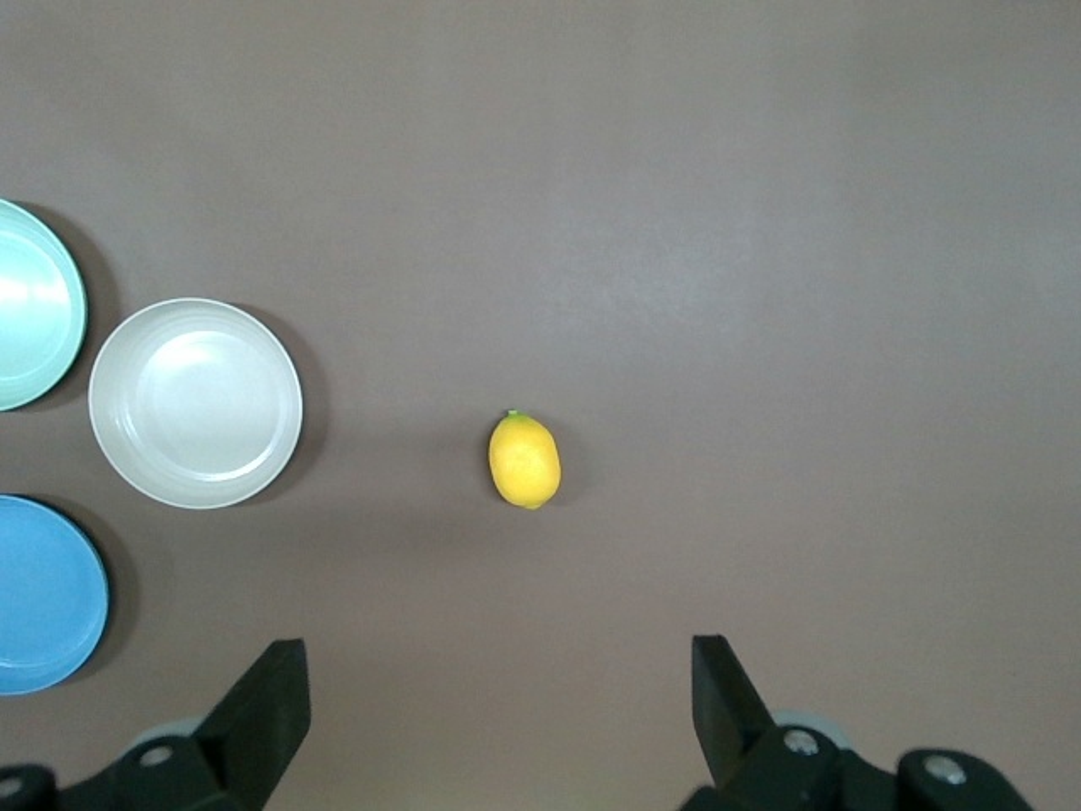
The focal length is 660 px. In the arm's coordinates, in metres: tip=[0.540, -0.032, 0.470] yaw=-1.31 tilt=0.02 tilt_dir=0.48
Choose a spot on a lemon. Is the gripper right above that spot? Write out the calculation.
Lemon: at (524, 457)
Where the gripper would land: (530, 430)
Gap right in the picture ≈ -0.006 m
Gap up in the picture ≈ -0.022 m
Picture right, in the arm's axes = (cos(yaw), sin(yaw)) = (cos(-1.31), sin(-1.31)) = (0.258, -0.966)
Picture up, in the arm's axes = (-sin(yaw), cos(yaw)) = (0.966, 0.258)
Move = gap right * picture right + gap up * picture up = -0.006 * (0.258, -0.966) + (-0.022) * (0.966, 0.258) = (-0.023, 0.000) m
Target = tip + move = (0.540, -0.032) + (-0.023, 0.000) = (0.517, -0.032) m
Length of the move = sqrt((-0.023)^2 + 0.000^2) = 0.023 m
Lined up (within 0.02 m)? 0.023 >= 0.02, so no
